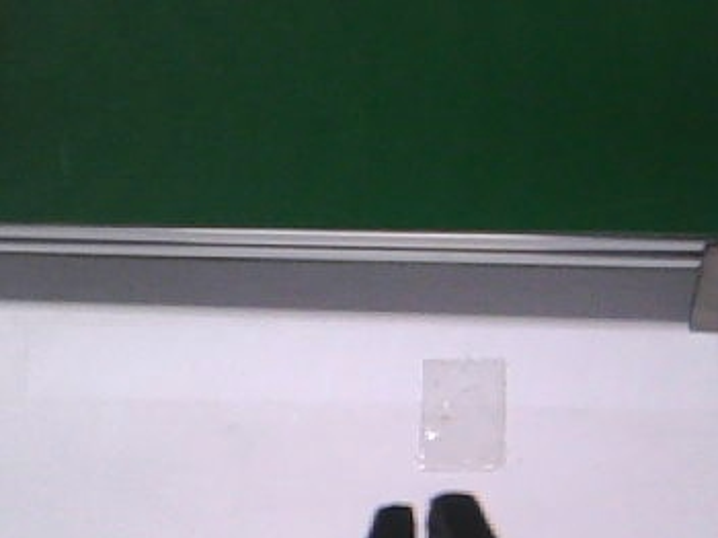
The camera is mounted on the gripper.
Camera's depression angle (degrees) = 62
